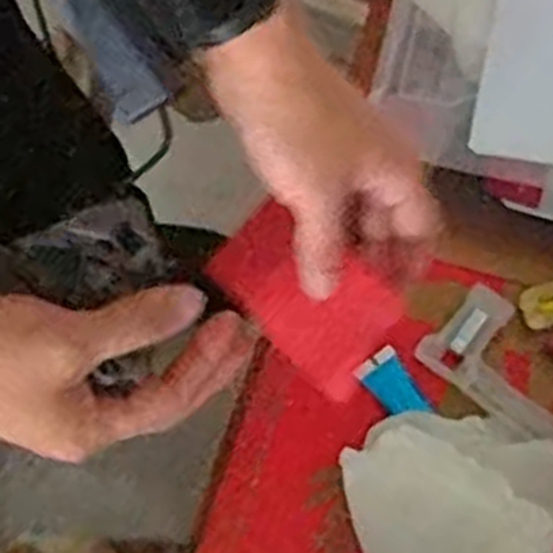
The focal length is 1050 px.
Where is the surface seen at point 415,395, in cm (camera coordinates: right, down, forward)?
(7.8, 6.6, 57.9)

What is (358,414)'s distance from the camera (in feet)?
1.91

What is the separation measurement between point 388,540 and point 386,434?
54 millimetres

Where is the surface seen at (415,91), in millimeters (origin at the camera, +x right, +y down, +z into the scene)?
(76, -101, 567)

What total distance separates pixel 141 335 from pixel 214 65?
0.364 ft

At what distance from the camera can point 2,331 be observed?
15.61 inches

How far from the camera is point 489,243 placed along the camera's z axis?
58.8 centimetres

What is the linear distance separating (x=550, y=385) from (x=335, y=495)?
13.5 cm

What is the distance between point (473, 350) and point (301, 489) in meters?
0.12

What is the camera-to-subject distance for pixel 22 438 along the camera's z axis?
0.42 metres

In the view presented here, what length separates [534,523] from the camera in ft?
1.72

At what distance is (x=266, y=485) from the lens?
574 millimetres

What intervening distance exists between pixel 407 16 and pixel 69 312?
284 millimetres

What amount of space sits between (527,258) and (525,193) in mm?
38

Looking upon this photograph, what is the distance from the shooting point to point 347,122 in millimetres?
430

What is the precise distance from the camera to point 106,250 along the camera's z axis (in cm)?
42.7

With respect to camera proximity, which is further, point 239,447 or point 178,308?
point 239,447

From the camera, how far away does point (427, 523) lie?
0.53m

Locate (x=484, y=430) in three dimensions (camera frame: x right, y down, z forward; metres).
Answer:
(0.113, 0.084, 0.558)
